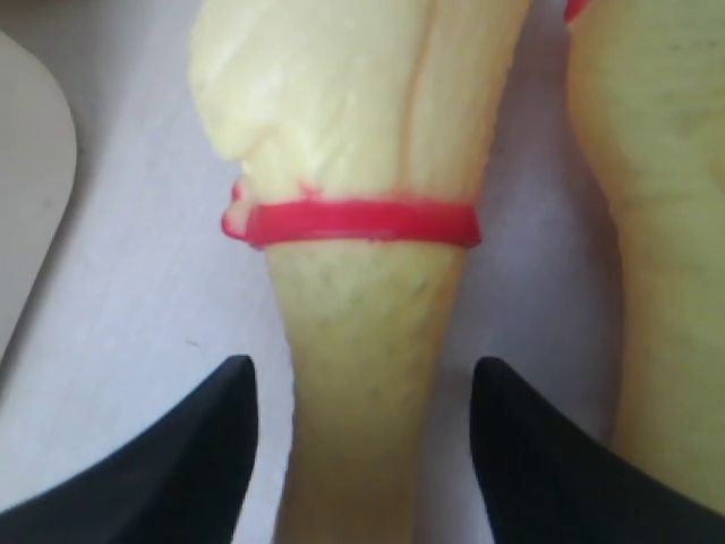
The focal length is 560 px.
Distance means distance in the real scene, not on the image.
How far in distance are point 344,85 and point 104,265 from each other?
0.113 m

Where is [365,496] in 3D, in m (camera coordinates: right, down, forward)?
(0.001, 0.045, 0.100)

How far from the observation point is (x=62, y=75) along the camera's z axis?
189 millimetres

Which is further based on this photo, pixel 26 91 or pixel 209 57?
pixel 26 91

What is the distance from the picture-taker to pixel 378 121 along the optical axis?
89 millimetres

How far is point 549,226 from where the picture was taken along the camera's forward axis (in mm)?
139

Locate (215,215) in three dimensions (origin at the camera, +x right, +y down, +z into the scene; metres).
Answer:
(-0.042, -0.009, 0.162)

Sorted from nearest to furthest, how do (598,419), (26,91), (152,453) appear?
1. (152,453)
2. (598,419)
3. (26,91)

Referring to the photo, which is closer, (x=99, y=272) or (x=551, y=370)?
(x=551, y=370)

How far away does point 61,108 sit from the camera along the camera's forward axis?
16.4 centimetres

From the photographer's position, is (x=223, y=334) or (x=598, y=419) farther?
(x=223, y=334)

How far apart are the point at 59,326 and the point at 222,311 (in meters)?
0.053

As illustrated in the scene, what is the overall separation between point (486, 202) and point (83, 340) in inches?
4.78

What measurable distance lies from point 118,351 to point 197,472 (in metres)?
0.091

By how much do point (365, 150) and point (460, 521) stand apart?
90 millimetres

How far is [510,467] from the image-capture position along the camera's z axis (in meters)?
0.093

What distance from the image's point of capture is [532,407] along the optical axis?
93 millimetres

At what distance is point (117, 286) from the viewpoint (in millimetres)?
165

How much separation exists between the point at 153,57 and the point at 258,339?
0.327ft

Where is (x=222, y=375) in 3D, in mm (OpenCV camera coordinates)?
(-26, 24, 104)

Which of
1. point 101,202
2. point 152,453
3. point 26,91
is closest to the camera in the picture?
point 152,453

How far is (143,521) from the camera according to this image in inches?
2.46

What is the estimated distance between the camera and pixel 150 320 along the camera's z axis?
0.525 ft
